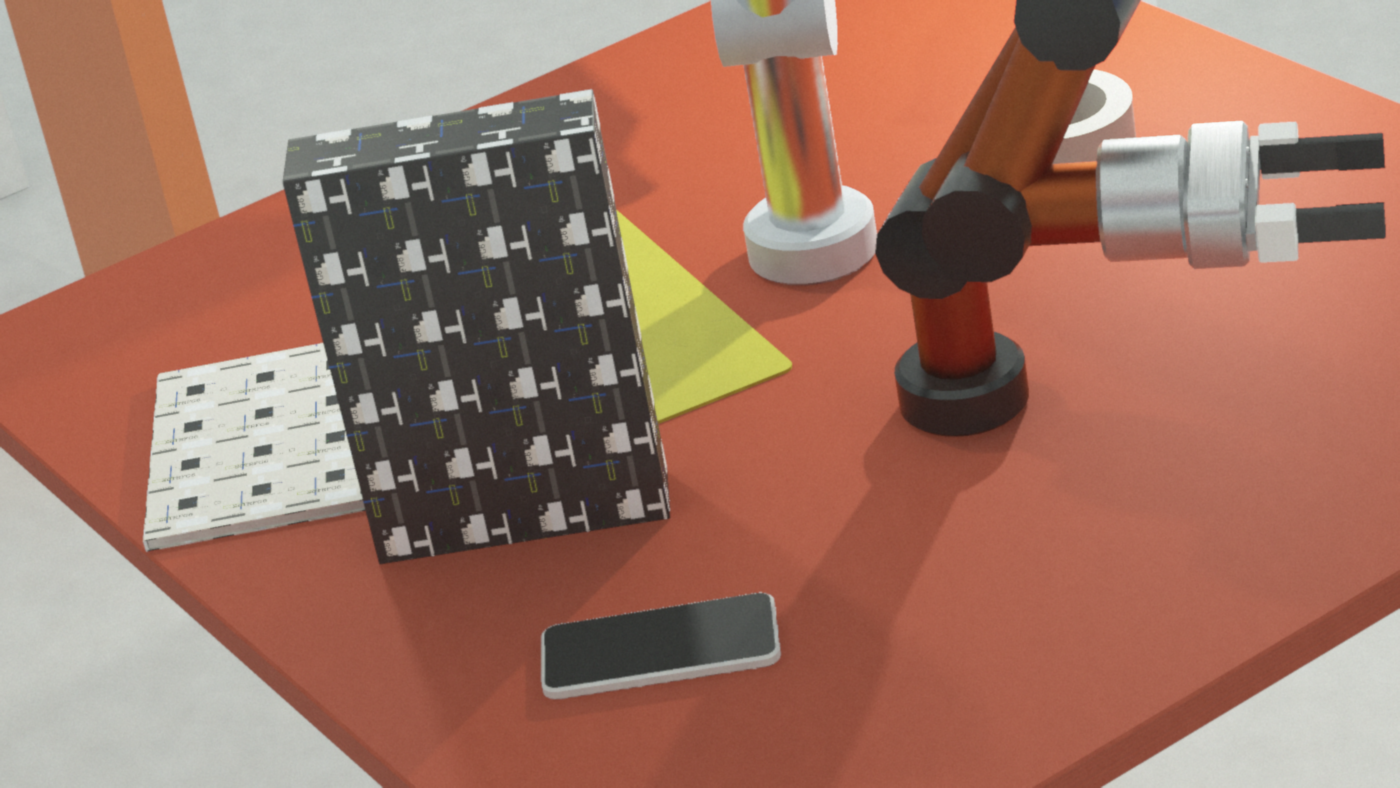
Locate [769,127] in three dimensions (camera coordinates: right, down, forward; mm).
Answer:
(48, -185, 2329)

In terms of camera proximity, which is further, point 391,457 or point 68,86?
point 68,86

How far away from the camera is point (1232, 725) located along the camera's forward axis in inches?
128.98

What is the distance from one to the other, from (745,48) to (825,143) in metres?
0.099

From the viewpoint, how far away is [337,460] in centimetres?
225.2

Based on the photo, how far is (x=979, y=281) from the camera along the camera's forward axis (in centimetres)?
205.1

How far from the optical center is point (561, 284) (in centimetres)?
205.1

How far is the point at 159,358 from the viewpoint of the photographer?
2431 millimetres

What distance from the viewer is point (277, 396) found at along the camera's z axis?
92.06 inches

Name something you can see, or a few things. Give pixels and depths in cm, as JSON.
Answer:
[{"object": "phone", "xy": [659, 645], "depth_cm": 201.2}]

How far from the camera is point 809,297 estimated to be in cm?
235.6

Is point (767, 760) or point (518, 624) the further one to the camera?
point (518, 624)

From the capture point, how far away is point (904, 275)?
212.1 centimetres

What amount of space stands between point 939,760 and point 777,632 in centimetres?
16.1

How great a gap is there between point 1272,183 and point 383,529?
0.701m

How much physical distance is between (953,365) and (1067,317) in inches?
5.90

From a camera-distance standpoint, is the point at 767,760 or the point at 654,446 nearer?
the point at 767,760

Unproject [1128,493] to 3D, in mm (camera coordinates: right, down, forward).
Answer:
(266, 62, 2085)
